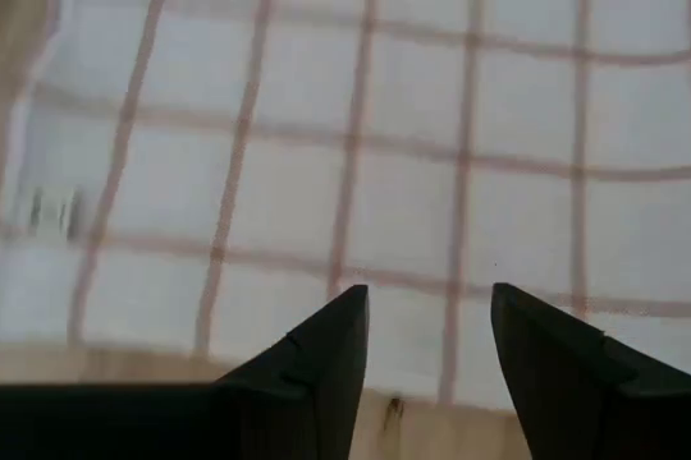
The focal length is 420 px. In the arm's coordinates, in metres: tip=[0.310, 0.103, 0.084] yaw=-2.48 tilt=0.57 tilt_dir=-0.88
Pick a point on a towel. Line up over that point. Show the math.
Towel: at (426, 148)
Spot straight below the gripper: (423, 317)
Gap right in the picture ≈ 0.003 m
Gap up in the picture ≈ 0.085 m
Picture right, in the arm's axes = (cos(yaw), sin(yaw)) = (cos(-2.48), sin(-2.48)) = (-0.789, -0.614)
Picture up, in the arm's axes = (-sin(yaw), cos(yaw)) = (0.614, -0.789)
Move = gap right * picture right + gap up * picture up = 0.003 * (-0.789, -0.614) + 0.085 * (0.614, -0.789) = (0.050, -0.069) m
Goal = tip + move = (0.310, 0.103) + (0.050, -0.069) = (0.360, 0.034) m
Length of the move = sqrt(0.050^2 + (-0.069)^2) = 0.085 m
Lined up to begin with (within 0.02 m)? 0.085 >= 0.02, so no
